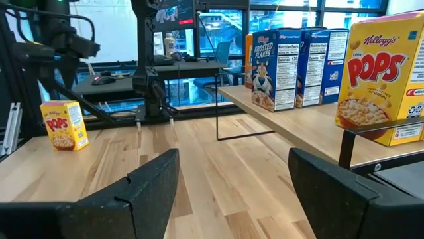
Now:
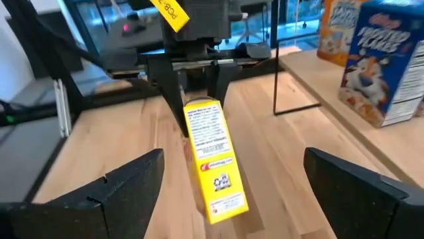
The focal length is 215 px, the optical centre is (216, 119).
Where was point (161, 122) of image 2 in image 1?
[113, 144]
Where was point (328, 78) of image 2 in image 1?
[249, 94]
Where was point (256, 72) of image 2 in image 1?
[207, 113]
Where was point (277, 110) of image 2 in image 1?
[219, 137]
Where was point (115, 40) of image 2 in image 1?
[84, 86]
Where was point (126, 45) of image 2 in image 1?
[94, 90]
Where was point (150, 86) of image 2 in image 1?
[109, 118]
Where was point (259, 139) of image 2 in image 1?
[201, 155]
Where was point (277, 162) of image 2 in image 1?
[213, 170]
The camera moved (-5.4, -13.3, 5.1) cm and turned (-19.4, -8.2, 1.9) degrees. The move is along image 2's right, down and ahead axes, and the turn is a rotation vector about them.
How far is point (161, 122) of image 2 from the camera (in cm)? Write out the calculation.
Match in image 1: (113, 144)
Lens distortion: small
With the camera's turn undone = (113, 144) rotated by (19.4, 8.2, -1.9) degrees = (147, 74)
Shift in y = 74 - 122 = -48 px
Pixels from centre = 74 - 119 = -45 px
Depth = (focal length * move down - pixels from centre * move ahead) / shift = (215 * (-13.3) - (-45) * 5.1) / (-48) = (-2859.5 - (-229.5)) / (-48) = -2630 / (-48) = 54.8 cm
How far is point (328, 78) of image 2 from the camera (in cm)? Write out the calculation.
Match in image 1: (249, 94)
Lens distortion: small
With the camera's turn undone = (249, 94) rotated by (19.4, 8.2, -1.9) degrees = (285, 10)
Shift in y = 10 - 78 = -68 px
Pixels from centre = 10 - 119 = -109 px
Depth = (focal length * move down - pixels from centre * move ahead) / shift = (215 * (-13.3) - (-109) * 5.1) / (-68) = (-2859.5 - (-555.9)) / (-68) = -2303.6 / (-68) = 33.9 cm
